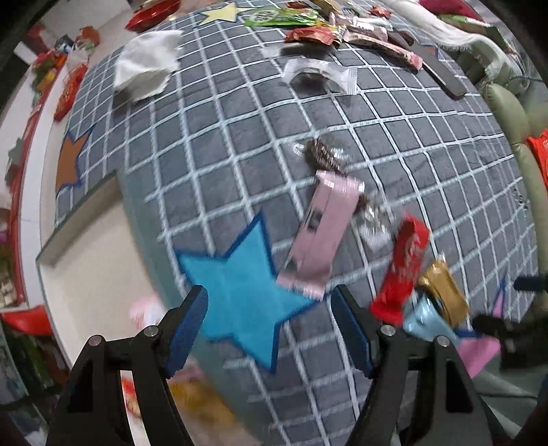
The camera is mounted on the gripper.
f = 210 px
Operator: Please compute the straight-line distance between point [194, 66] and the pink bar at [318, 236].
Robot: Looks like 25.7 cm.
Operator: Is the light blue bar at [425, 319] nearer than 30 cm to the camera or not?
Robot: Yes.
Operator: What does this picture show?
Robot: A dark gripper reaches over a table with a grid-patterned cloth with stars on it, where wrapped bars and crumpled wrappers are scattered near a white container.
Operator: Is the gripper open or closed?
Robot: It's open.
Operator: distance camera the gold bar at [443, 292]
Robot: 13.9 cm, roughly.
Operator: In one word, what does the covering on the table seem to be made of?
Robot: Fabric
